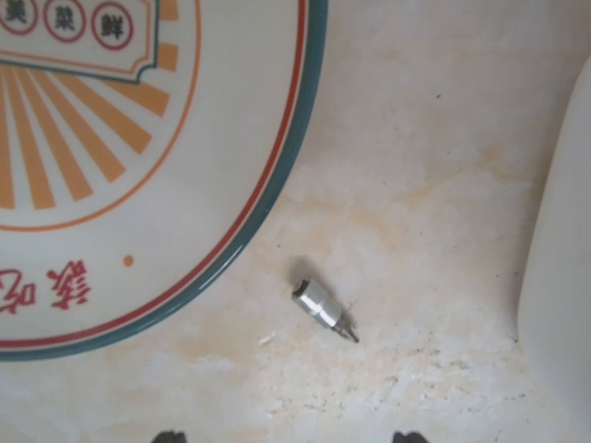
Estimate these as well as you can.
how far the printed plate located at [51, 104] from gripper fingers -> About 11.5 centimeters straight-line.
